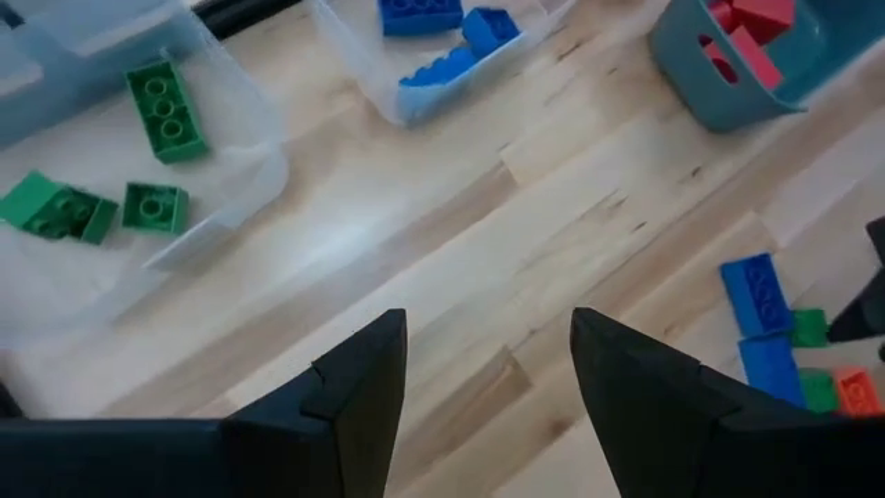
I want a half-size crop that includes the orange block at (859, 400). Which half do I discard, right or left?
Answer: Left.
If the orange block at (859, 400) were shoved to the left across the picture, would it head toward the edge or the middle?
Answer: The middle.
